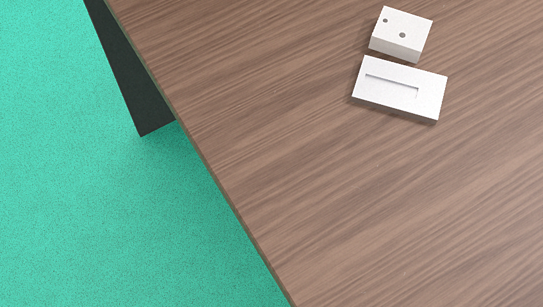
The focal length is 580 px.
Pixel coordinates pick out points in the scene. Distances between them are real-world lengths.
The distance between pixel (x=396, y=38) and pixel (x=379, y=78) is 2.4 inches.
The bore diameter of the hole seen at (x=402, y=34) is 0.4 inches.
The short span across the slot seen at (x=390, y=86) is 0.7 inches.
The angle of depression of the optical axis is 64°.
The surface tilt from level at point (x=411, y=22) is 0°.
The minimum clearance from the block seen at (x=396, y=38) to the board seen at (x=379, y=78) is 0.7 inches.
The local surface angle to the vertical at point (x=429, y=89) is 90°.
